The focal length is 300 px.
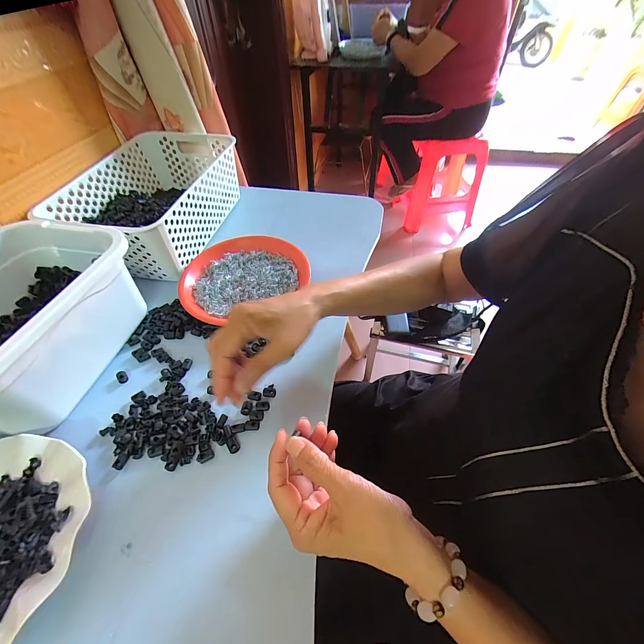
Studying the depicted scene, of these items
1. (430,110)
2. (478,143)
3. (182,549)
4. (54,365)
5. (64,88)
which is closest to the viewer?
(182,549)

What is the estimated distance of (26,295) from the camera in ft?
1.35

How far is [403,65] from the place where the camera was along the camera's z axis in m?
1.31

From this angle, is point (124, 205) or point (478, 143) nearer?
point (124, 205)

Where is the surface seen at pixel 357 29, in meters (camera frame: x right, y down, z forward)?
(0.153, -1.252, 1.271)

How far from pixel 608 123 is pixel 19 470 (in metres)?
2.97

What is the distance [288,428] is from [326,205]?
48.6 cm

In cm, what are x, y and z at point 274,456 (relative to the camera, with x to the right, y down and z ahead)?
(-4.0, 11.3, 25.0)

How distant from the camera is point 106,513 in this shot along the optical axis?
276 mm

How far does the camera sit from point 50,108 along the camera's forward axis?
435mm

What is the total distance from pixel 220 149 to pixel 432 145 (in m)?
1.20

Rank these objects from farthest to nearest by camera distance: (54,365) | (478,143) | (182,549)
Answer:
(478,143), (54,365), (182,549)

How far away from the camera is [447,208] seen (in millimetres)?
1560

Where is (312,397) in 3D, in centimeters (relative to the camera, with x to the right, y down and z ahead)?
(-1.1, 9.0, 35.4)

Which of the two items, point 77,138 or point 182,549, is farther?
point 77,138

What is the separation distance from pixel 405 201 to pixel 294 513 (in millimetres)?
1702

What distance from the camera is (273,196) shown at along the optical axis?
63.6 cm

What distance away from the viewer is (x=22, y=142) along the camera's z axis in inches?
16.00

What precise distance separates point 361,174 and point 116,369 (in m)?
2.01

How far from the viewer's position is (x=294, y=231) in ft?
2.23

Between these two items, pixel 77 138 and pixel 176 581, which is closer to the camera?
pixel 176 581

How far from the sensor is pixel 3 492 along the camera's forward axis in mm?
281

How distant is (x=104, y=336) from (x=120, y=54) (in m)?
0.46
